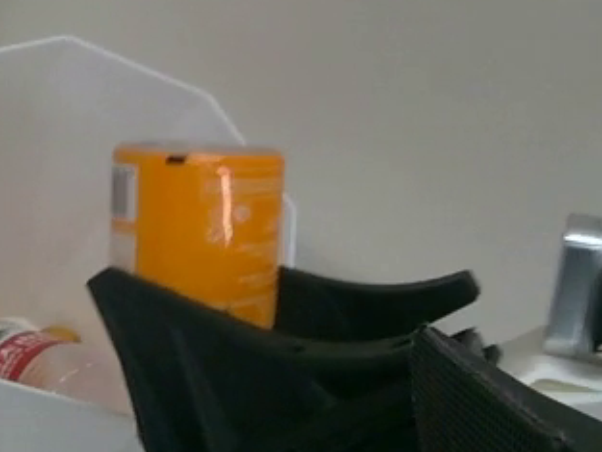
> how far behind the spot at (85, 222), depth-wise, is the spot at (77, 31)? I need it in cm. A rough figure will do.
15
> How far away does the spot at (402, 387) sit from the point where this was shot? I need it in cm. A rough figure will do.
21
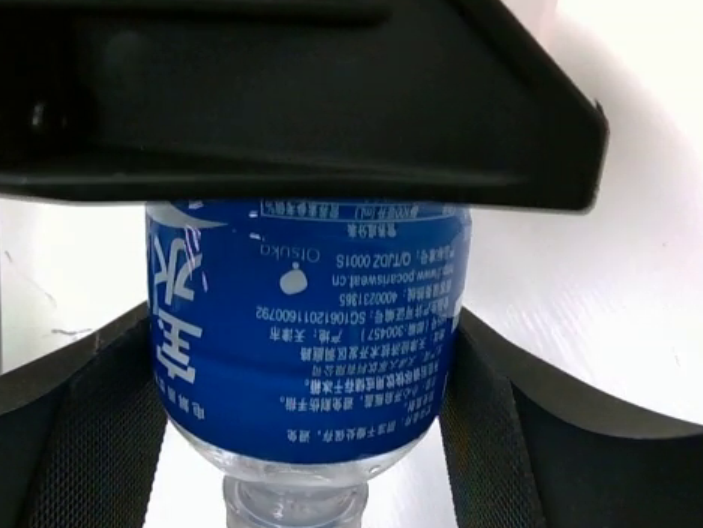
> how far behind the spot at (312, 21), depth-wise, is the spot at (57, 273)? I need it in cm. A rough figure will do.
45
> How far away does the spot at (535, 107) sit from the point where this was shot? I need it in cm. A rough figure will do.
8
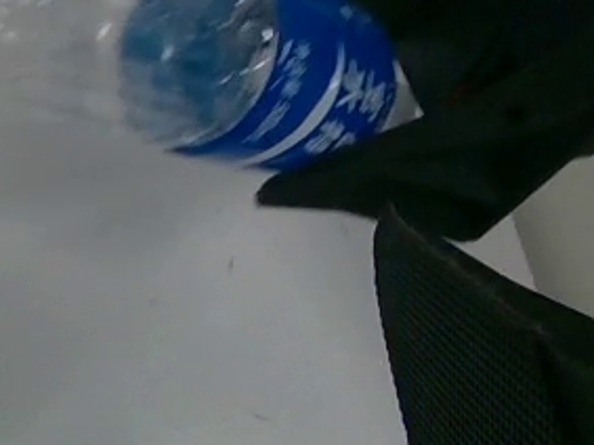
> how far behind the spot at (481, 40), depth-wise, is the spot at (311, 236)? I need it in cm. A rough figure will do.
31
> How far away does the spot at (22, 189) sit from the point where this was shot? I need it in cm. A rough figure will do.
44
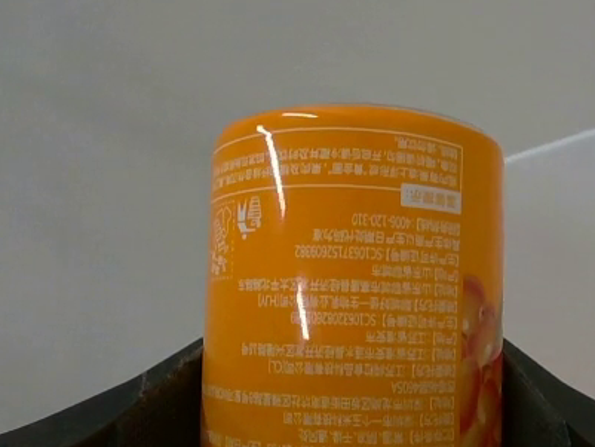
> how far behind the spot at (288, 199), depth-wise, is the spot at (103, 186)? I need it in cm. A rough figure will do.
32
> How far away does the spot at (558, 110) sit from the point where this was shot? I need it in cm. A rough figure will do.
48
